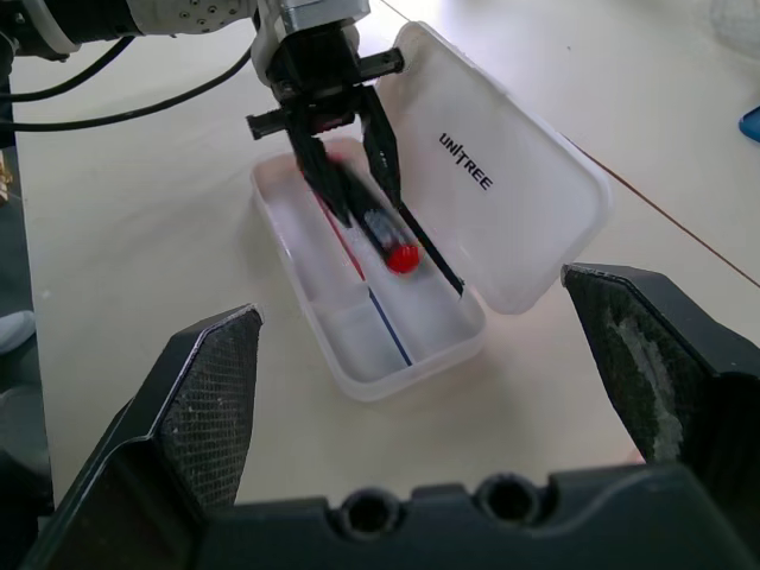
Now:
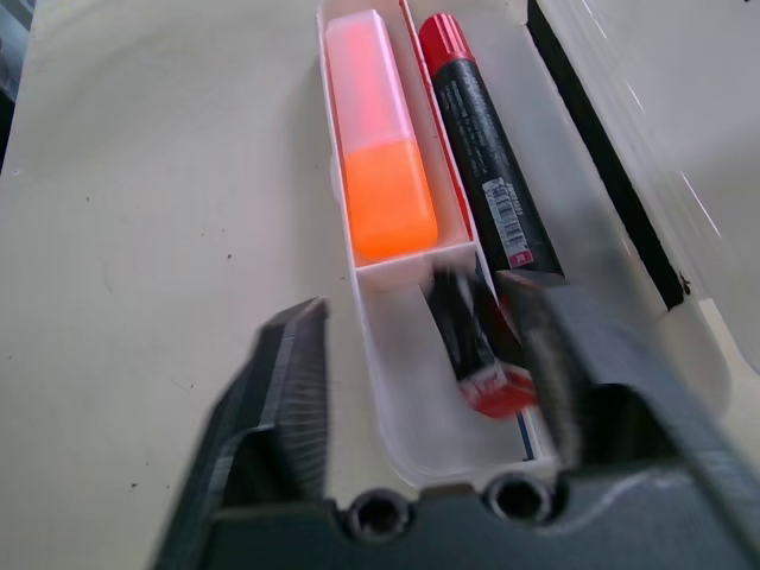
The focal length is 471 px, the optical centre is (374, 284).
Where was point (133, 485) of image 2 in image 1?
hidden
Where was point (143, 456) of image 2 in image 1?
hidden
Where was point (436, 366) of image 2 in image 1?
[348, 351]
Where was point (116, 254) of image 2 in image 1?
[138, 336]
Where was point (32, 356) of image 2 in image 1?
[98, 407]
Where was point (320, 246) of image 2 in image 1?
[269, 307]
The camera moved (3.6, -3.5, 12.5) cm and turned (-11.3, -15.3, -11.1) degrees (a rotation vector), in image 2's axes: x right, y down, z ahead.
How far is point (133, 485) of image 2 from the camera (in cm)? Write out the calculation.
Same point in image 1: hidden, so can't triangulate
Estimated depth: about 13.5 cm
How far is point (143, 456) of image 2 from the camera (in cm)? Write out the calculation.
Same point in image 1: hidden, so can't triangulate
Estimated depth: about 13.9 cm
